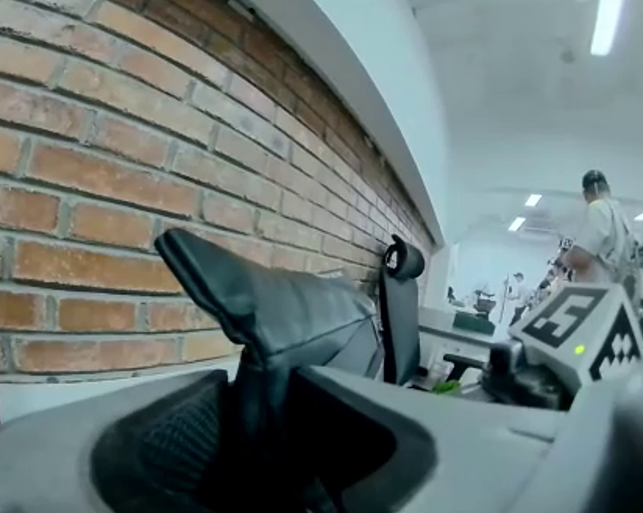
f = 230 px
Q1. Please identify which of the dark bag at x=272, y=306 and point x=337, y=173 is nearest the camera. Reply in plain English.
A1. The dark bag at x=272, y=306, I think.

Q2. Give me the difference in range between point x=275, y=134 and point x=230, y=184, the first being farther. Answer in centimetres. Reply in plain English.
A2. About 7.8 centimetres further away.

Q3. Which one is closer to the lens, point x=456, y=173 or point x=46, y=237, in this image? Reply in plain English.
A3. Pretty sure it's point x=46, y=237.

